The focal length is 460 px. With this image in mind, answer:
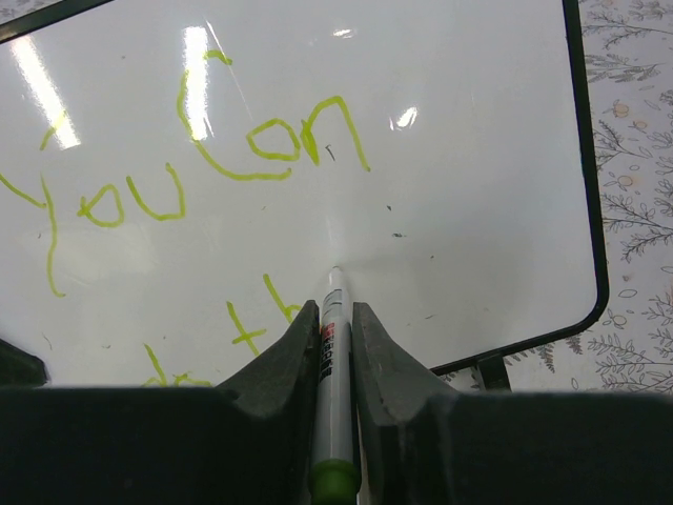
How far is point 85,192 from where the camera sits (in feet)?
0.640

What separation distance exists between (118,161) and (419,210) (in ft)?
0.427

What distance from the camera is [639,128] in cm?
32.6

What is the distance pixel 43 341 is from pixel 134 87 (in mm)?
134

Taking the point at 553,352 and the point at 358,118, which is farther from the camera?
the point at 553,352

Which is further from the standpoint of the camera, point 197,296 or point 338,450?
point 197,296

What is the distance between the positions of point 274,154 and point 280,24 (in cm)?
4.9

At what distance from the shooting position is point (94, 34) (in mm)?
172

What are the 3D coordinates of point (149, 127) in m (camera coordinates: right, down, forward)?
(-0.076, -0.051, 0.186)

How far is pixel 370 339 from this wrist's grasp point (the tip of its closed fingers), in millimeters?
41

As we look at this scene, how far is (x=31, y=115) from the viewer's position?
0.182 metres

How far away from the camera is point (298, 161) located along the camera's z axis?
0.193 m

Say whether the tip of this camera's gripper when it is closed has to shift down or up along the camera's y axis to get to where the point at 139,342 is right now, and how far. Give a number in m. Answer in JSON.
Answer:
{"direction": "down", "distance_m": 0.025}

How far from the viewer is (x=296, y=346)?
0.104 metres

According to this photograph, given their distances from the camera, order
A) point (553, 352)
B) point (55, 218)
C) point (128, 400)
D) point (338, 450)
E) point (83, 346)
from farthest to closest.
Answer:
point (553, 352), point (83, 346), point (55, 218), point (338, 450), point (128, 400)

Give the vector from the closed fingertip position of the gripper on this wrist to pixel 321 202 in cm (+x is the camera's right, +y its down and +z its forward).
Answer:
(-0.7, -4.2, 5.1)

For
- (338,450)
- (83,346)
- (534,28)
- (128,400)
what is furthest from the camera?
(83,346)

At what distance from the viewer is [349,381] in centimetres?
10.6

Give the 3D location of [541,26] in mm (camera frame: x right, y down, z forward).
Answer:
(80, -88, 176)

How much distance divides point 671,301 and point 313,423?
26.2 cm

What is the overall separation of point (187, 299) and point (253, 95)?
0.099m

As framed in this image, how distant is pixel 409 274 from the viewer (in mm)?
215

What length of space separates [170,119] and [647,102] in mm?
342

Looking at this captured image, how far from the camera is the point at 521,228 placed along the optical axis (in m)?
0.209

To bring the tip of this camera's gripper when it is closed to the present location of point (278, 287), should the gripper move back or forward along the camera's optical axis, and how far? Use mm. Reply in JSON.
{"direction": "forward", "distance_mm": 67}

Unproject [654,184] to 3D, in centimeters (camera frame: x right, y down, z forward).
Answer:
(21.4, -4.6, 30.1)

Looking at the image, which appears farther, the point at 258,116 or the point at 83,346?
the point at 83,346
